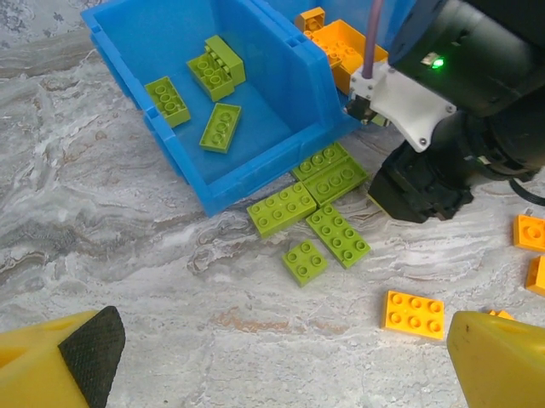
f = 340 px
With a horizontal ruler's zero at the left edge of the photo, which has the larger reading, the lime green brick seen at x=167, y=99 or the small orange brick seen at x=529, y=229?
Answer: the small orange brick
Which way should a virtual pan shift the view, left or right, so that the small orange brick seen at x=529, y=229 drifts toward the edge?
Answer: left
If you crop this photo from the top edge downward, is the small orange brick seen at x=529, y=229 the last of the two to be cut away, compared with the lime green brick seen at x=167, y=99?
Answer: yes
